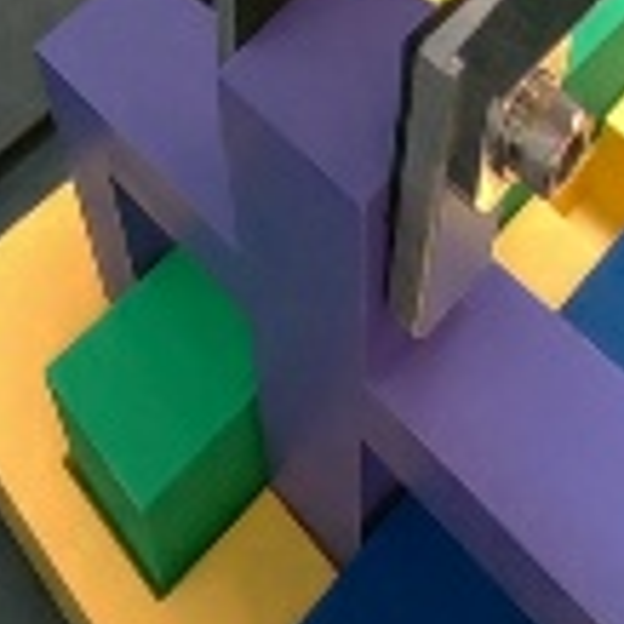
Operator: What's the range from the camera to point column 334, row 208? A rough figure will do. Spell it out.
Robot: Five inches
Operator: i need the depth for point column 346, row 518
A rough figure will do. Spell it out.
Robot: Seven inches
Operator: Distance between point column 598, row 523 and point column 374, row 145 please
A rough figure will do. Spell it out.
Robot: Two inches
